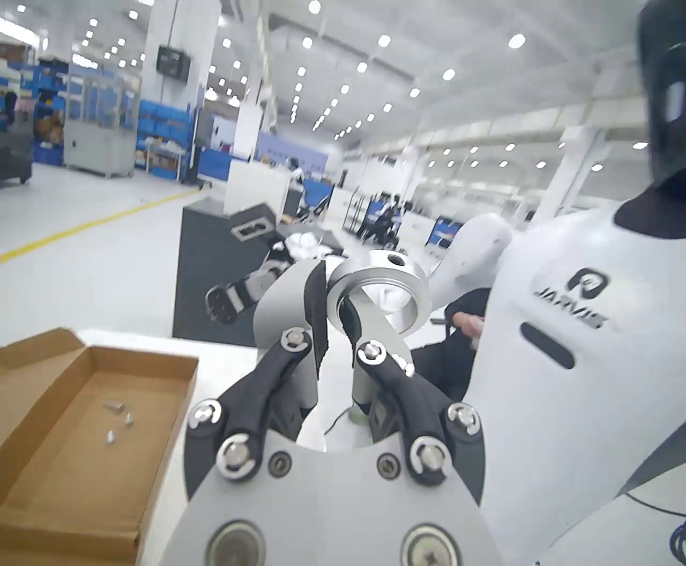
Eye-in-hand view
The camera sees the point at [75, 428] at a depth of 41 centimeters.
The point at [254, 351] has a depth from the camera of 72 centimeters.
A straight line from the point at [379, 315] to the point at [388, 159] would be 801 centimeters long.
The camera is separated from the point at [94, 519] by 31 centimeters.
